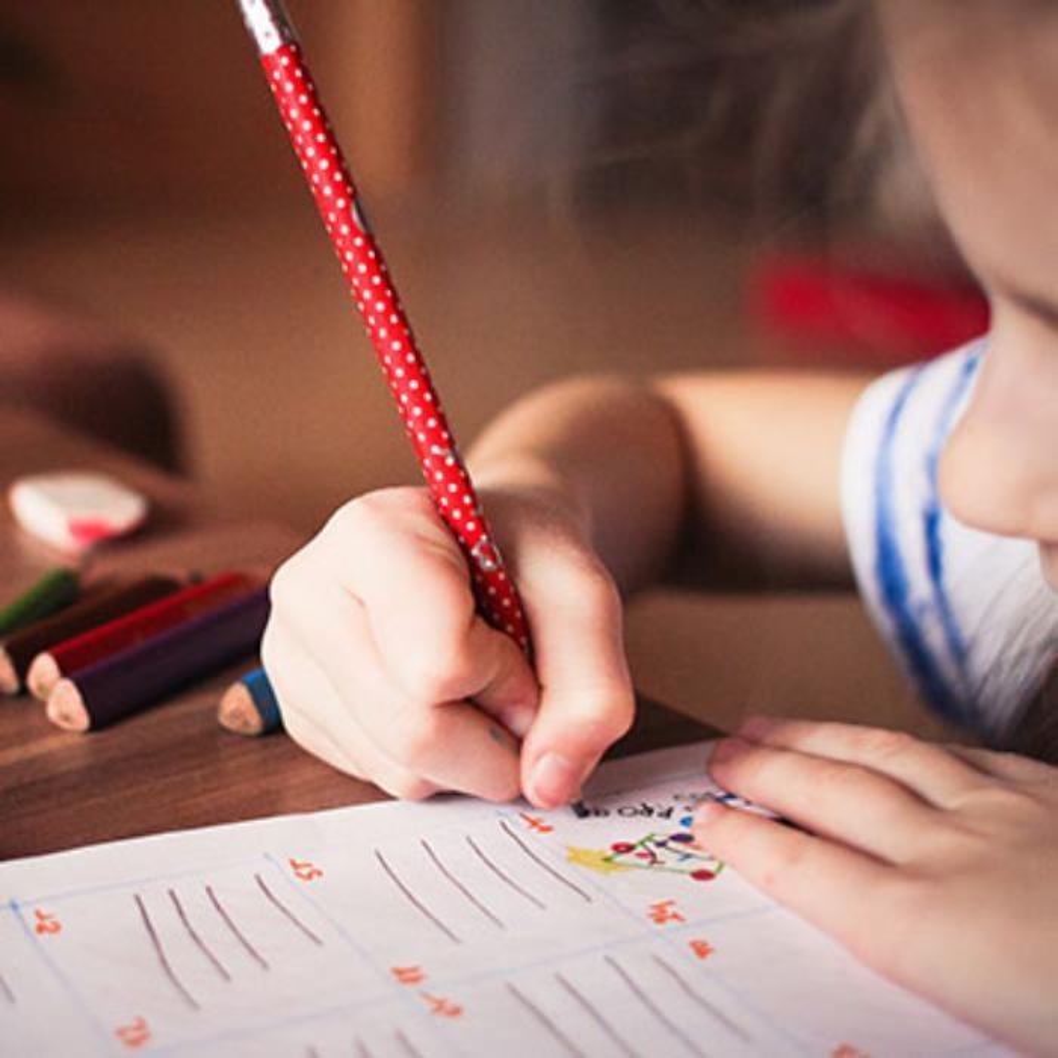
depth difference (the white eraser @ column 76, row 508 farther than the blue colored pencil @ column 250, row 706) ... 12.4 cm
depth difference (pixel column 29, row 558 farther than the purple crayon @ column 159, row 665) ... 9.2 cm
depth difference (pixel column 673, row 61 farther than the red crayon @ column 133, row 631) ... 11.2 cm
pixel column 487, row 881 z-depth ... 48.0 cm
